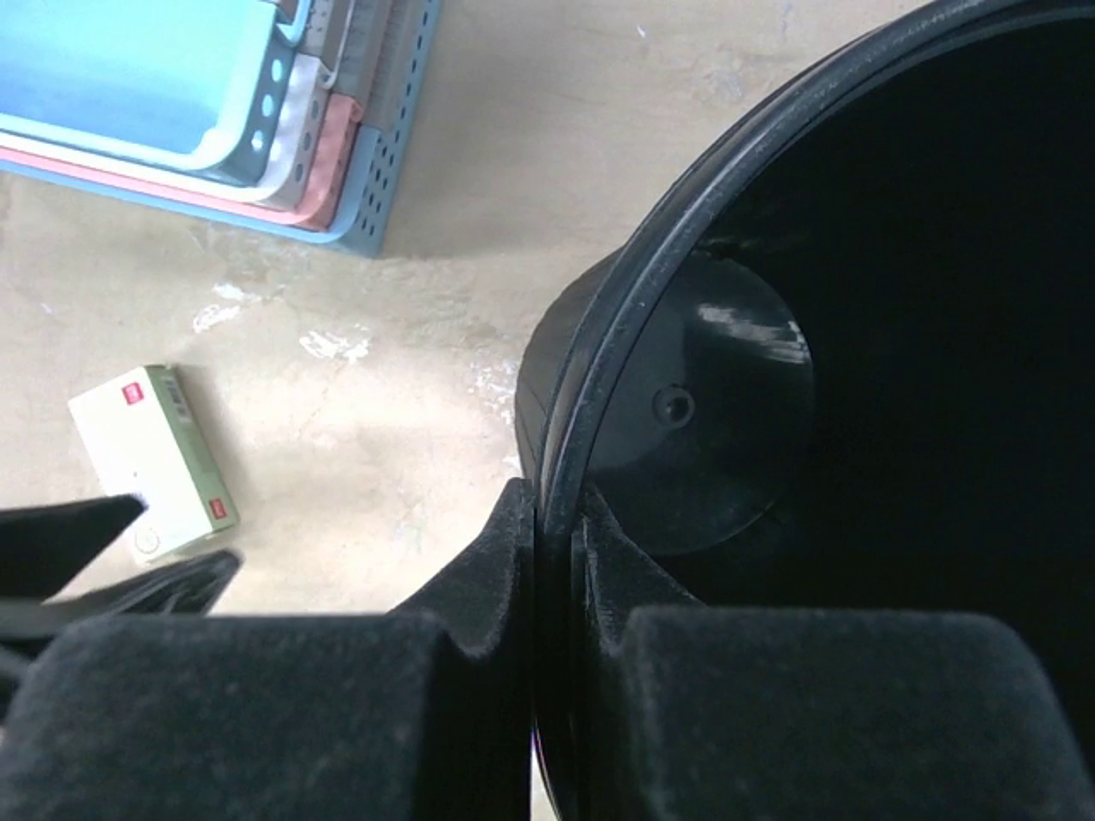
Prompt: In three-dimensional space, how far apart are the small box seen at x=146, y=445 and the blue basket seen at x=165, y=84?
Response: roughly 0.207 m

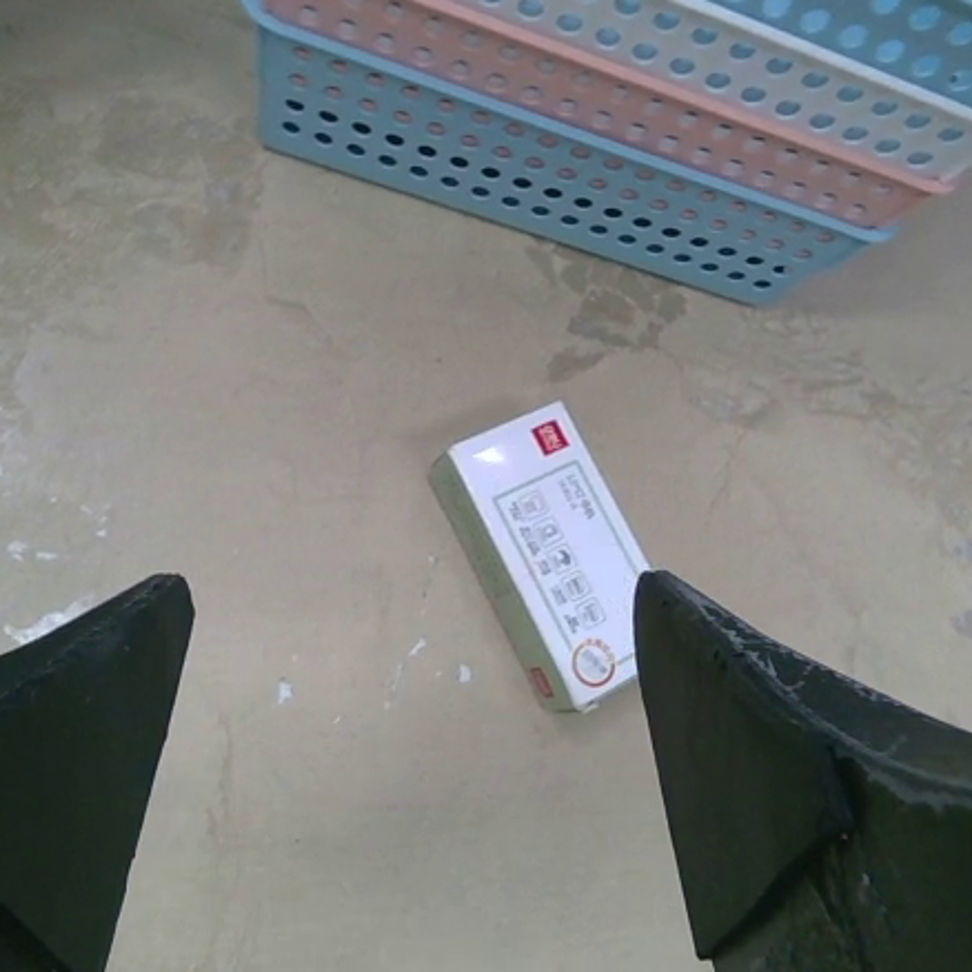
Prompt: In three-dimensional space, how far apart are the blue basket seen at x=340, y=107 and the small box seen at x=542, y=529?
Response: roughly 0.194 m

